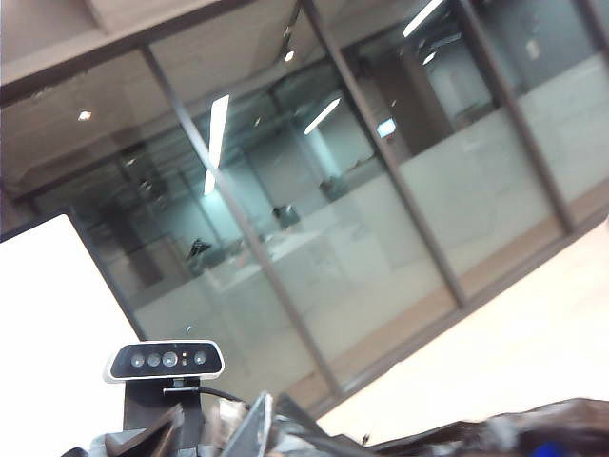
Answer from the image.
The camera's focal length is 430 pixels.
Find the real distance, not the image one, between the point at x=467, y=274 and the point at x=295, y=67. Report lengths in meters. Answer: Somewhere around 1.891 meters.
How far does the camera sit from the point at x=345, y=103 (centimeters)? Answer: Maybe 312.4 centimeters.
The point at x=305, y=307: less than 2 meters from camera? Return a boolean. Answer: False
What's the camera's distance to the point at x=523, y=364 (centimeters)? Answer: I'd say 208.1 centimeters.
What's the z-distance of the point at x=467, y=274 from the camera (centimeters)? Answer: I'd estimate 300.7 centimeters.
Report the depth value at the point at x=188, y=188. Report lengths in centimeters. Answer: Close to 302.7 centimeters.
